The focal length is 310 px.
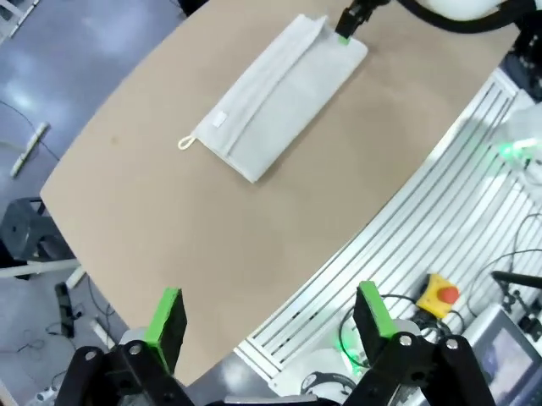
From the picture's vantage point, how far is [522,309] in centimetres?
60.0

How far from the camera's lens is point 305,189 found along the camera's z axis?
1.823ft

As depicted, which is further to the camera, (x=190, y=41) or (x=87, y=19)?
(x=87, y=19)

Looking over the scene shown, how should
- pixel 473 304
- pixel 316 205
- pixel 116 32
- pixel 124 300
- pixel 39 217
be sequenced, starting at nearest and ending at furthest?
pixel 316 205, pixel 124 300, pixel 473 304, pixel 39 217, pixel 116 32

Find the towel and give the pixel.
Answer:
(271, 96)

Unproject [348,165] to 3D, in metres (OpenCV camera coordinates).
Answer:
(0.144, -0.082, 0.549)

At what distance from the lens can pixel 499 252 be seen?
2.049 feet

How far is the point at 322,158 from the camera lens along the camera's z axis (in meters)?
0.555

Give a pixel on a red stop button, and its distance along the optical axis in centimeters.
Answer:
(439, 294), 56.9 centimeters

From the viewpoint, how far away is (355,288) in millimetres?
667

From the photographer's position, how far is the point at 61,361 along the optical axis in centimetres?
155.8

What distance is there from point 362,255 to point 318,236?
182mm

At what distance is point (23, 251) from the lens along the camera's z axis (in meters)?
1.189

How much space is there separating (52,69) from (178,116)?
200.4 cm

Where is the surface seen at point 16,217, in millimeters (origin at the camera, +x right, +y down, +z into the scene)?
(-1312, 41, 1204)

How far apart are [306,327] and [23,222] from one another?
1444 millimetres

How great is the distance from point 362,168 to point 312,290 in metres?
0.301

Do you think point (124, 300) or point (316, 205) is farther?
point (124, 300)

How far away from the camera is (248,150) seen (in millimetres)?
572
